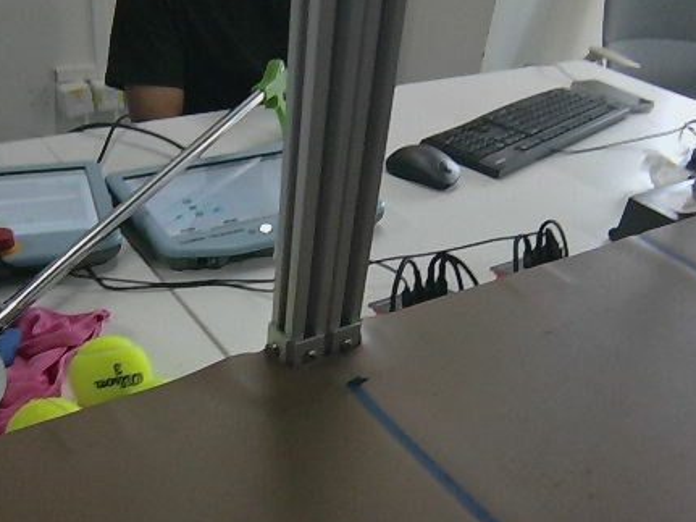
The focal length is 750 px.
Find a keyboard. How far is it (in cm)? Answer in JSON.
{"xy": [515, 136], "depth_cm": 124.3}
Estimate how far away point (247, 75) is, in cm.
126.8
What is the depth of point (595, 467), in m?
0.507
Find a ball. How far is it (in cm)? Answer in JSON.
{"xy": [37, 408], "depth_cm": 57.0}
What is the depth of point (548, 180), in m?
1.156
